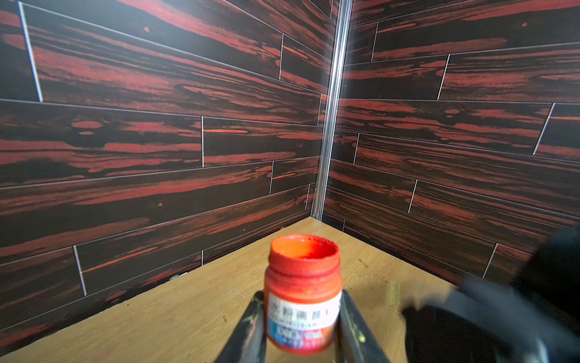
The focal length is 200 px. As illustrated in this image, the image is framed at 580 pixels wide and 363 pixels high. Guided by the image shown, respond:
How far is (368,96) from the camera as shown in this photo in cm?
71.0

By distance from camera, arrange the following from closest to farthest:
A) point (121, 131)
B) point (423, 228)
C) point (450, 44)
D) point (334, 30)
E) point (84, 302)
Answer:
point (121, 131) → point (84, 302) → point (450, 44) → point (423, 228) → point (334, 30)

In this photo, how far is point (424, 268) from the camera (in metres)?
0.670

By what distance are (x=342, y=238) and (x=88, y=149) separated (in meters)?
0.712

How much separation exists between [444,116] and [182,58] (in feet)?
2.200

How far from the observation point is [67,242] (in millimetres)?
341

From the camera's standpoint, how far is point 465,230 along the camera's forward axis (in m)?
0.584

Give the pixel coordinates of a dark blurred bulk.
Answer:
(501, 314)

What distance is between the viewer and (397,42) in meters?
0.629

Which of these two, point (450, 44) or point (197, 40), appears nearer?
point (197, 40)

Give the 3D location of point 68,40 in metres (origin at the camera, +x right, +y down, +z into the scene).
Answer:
(-0.320, -0.187, 0.283)

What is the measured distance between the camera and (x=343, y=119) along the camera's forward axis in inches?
30.85

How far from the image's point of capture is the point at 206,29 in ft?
1.341

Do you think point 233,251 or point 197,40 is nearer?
point 197,40

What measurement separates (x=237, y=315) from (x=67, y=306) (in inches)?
11.89

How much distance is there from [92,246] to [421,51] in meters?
0.902

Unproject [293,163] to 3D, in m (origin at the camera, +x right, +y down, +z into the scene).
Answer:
(-0.014, -0.069, 0.731)

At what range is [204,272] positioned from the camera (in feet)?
1.733
